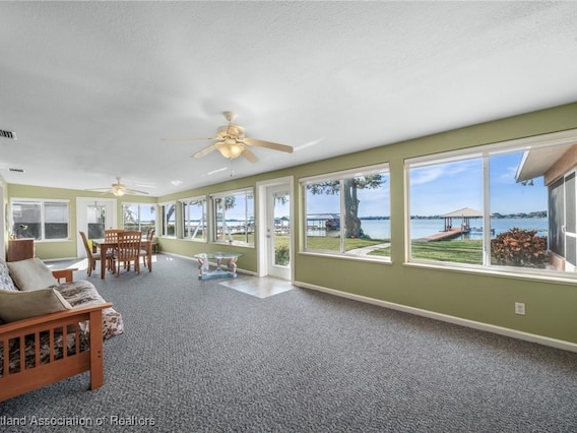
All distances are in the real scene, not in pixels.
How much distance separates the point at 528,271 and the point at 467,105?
1770 millimetres

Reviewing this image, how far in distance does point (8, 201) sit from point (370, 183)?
9.29 meters

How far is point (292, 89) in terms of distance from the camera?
202 centimetres

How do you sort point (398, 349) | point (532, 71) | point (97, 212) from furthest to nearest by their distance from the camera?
point (97, 212)
point (398, 349)
point (532, 71)

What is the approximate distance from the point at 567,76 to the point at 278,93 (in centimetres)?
213

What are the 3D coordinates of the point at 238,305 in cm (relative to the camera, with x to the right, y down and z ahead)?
(-70, 125, 367)

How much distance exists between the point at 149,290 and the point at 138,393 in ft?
9.82

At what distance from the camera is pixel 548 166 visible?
254cm

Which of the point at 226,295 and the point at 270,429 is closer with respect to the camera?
the point at 270,429

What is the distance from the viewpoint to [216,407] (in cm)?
171

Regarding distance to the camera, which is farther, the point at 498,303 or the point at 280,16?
the point at 498,303

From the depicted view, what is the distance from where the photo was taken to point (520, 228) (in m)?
2.65

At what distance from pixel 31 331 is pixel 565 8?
3538 millimetres

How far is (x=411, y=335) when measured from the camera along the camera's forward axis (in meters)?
2.64

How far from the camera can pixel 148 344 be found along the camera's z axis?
2.58m

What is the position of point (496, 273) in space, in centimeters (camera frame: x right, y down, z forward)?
(217, 60, 263)

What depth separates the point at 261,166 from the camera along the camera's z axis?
15.7 feet

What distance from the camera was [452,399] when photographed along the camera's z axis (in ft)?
5.62

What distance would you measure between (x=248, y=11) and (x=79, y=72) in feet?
4.31

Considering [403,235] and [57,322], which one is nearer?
[57,322]

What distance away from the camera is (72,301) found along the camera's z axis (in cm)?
262

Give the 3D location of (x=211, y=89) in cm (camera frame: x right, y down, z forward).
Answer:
(-58, -97, 199)

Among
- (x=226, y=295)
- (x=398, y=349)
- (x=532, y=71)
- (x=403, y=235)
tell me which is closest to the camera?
(x=532, y=71)
